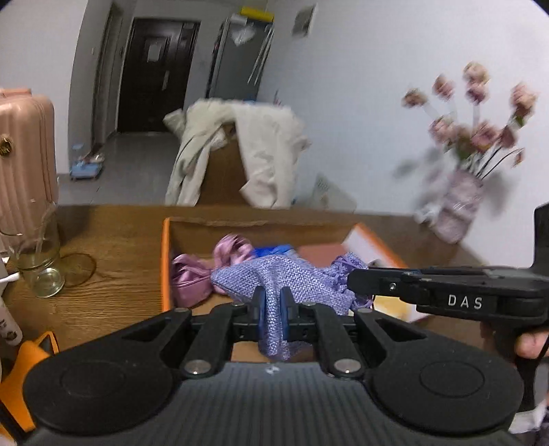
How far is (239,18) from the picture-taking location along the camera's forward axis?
80.90 inches

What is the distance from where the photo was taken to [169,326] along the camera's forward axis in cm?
8.2

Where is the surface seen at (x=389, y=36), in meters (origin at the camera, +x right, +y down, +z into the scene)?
(0.586, -0.971, 0.915)

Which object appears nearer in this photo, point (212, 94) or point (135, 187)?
point (135, 187)

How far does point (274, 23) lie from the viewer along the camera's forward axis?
2198mm

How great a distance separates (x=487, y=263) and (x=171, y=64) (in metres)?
4.639

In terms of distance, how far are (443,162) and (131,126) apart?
450.2 cm

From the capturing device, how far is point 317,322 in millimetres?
92

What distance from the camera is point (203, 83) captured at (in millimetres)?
3732

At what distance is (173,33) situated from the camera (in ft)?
10.060

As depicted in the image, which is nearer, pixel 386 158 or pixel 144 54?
pixel 386 158

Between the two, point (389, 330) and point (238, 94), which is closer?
point (389, 330)

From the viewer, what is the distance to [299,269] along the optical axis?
7.02 inches

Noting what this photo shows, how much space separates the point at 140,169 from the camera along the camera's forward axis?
2.497 metres

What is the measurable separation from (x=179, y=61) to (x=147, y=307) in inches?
176.52

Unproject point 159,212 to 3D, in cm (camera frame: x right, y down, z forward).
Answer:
(-22.4, -3.3, 47.1)

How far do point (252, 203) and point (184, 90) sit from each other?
374.9 centimetres

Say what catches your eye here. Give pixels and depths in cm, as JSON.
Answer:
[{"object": "pouch", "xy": [288, 274], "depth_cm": 17.3}]
